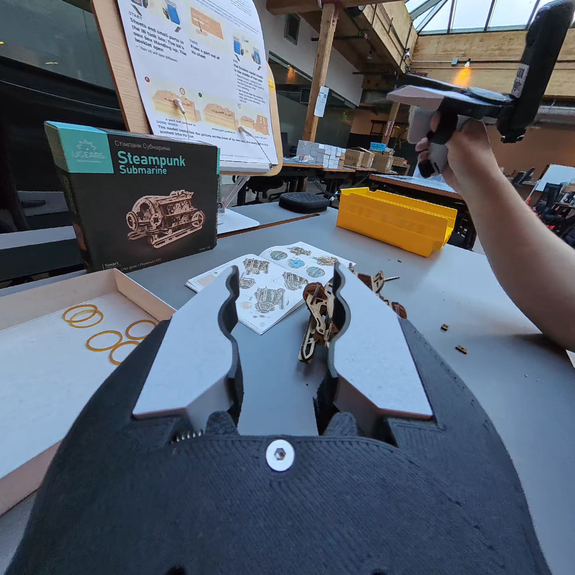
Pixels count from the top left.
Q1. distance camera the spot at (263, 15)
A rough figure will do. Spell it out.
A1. one hundred sixty-five inches

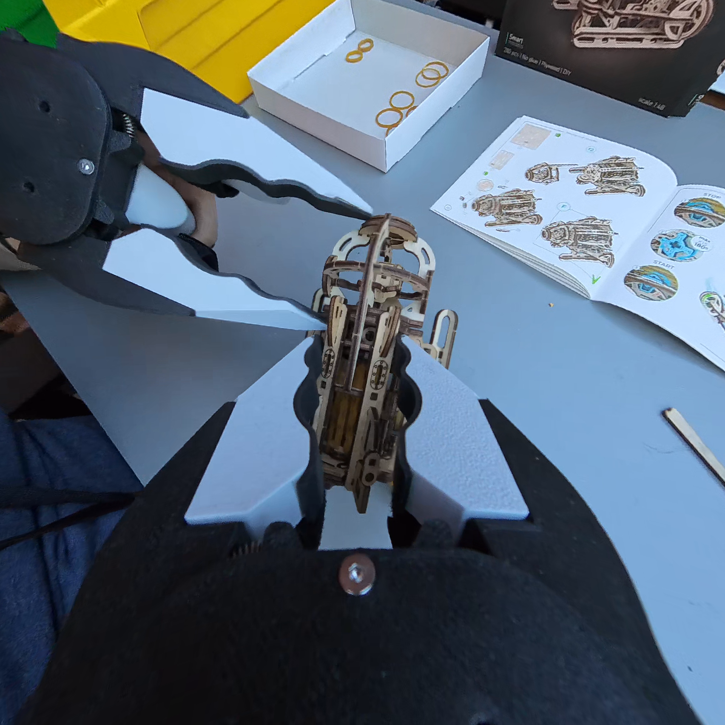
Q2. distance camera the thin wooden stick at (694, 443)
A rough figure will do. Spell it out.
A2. eight inches

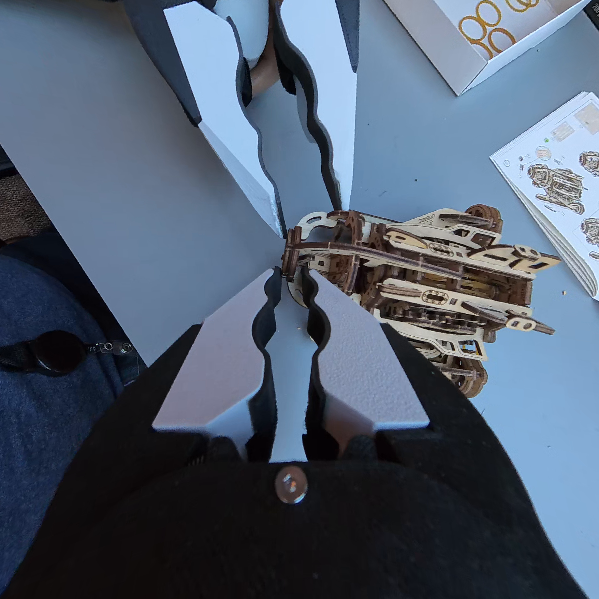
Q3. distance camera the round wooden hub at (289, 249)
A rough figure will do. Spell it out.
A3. five inches

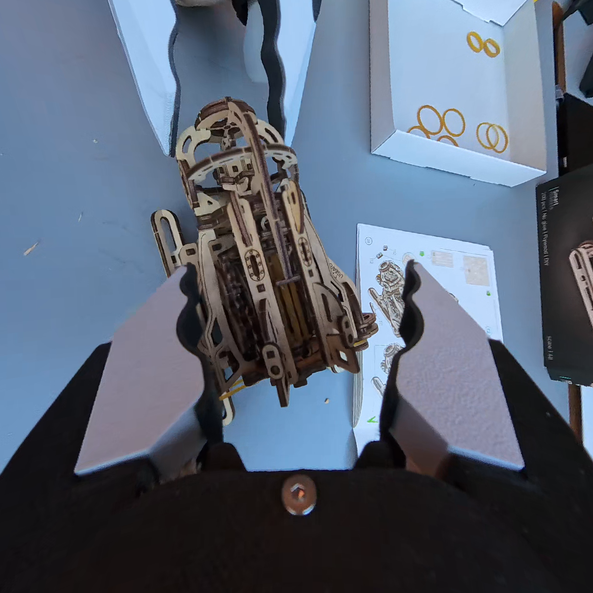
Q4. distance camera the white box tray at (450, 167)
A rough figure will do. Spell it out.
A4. ten inches

